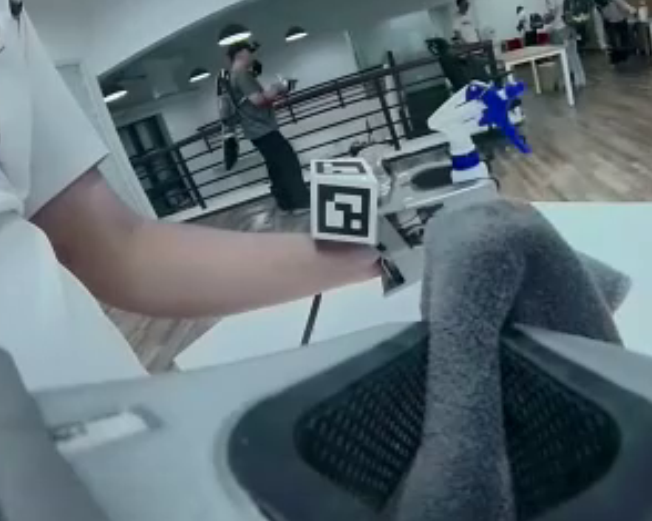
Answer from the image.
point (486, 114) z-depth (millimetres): 289
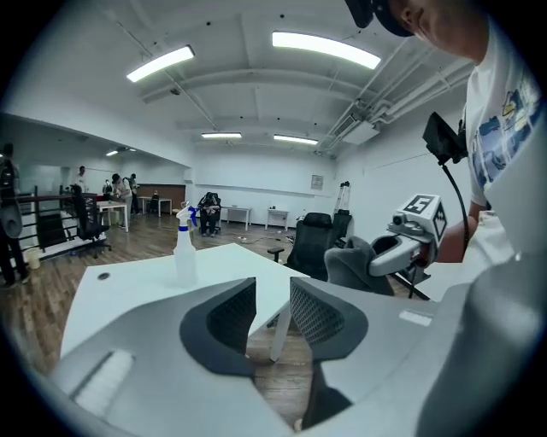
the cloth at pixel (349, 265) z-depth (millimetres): 162
